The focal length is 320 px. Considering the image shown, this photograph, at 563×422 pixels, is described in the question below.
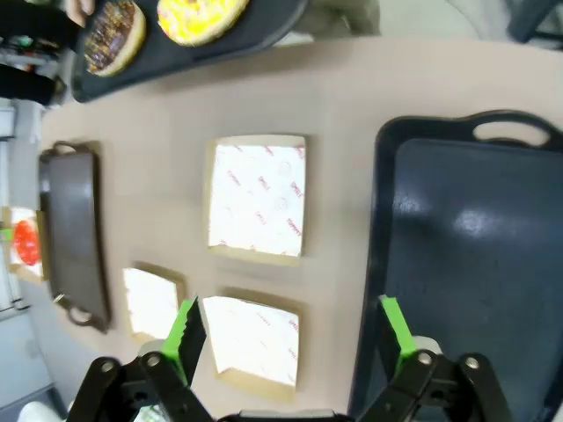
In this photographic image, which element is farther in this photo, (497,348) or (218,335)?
(218,335)

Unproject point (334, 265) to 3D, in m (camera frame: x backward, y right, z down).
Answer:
(-0.366, 0.061, 0.056)

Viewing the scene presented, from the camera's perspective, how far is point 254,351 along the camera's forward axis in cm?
43.1

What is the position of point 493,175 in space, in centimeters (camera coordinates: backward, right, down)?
(-27.5, 21.7, -4.4)

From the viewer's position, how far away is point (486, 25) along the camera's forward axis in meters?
0.79

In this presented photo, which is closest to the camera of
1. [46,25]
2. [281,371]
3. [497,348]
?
[497,348]

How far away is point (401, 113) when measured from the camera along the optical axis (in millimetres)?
312

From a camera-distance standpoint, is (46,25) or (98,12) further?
(46,25)

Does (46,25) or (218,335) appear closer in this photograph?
(218,335)

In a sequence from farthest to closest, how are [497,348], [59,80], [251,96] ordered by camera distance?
[59,80] > [251,96] > [497,348]

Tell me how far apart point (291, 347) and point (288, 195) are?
0.20 meters

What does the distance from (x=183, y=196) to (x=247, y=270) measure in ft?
0.47

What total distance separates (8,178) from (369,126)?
3.79 metres

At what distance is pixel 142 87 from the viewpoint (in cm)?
46.0

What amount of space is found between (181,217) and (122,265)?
0.19 m

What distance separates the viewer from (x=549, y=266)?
0.26m

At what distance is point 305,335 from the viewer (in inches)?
15.52

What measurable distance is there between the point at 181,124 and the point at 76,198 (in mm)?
330

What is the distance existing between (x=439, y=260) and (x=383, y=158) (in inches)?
4.85

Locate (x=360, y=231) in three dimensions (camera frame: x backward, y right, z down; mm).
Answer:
(-349, 87, 15)

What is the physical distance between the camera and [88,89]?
0.34m

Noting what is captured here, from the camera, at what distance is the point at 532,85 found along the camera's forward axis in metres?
0.24

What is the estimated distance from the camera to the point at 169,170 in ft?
1.48
